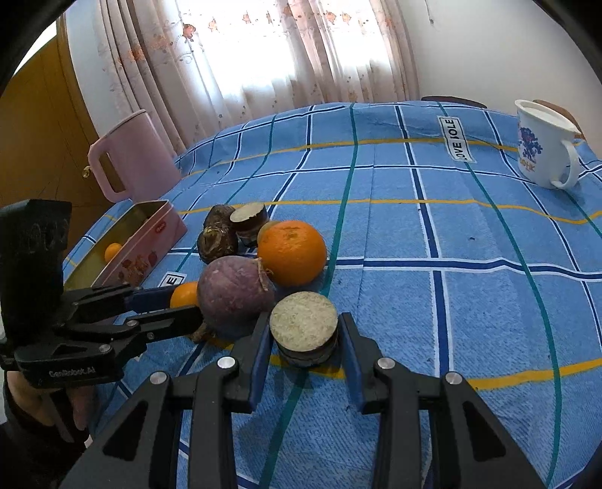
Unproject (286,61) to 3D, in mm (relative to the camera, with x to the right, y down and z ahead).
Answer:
(-98, -1168, 987)

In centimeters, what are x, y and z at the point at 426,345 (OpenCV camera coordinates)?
(6.6, 4.6, 10.5)

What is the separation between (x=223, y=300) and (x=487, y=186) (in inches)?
10.61

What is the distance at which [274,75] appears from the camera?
3.272ft

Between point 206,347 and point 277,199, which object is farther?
point 277,199

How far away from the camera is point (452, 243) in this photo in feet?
0.47

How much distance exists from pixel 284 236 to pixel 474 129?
330mm

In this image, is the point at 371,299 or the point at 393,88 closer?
the point at 371,299

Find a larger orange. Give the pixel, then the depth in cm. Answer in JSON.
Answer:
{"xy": [292, 251], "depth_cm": 14.2}

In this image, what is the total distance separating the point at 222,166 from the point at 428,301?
16.79 inches

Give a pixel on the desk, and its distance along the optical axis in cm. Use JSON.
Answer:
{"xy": [470, 301], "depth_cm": 11.0}

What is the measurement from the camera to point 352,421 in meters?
0.09

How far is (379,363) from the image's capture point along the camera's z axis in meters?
0.07

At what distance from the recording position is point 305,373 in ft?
0.38

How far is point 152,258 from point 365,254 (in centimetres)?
23.3

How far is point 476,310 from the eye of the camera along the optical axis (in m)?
0.10

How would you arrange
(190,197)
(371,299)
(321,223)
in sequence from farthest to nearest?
(190,197) > (321,223) > (371,299)

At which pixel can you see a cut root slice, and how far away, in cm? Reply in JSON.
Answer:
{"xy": [304, 327], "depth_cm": 10.3}

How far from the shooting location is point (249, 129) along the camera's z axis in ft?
1.33

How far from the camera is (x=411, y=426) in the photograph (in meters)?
0.05
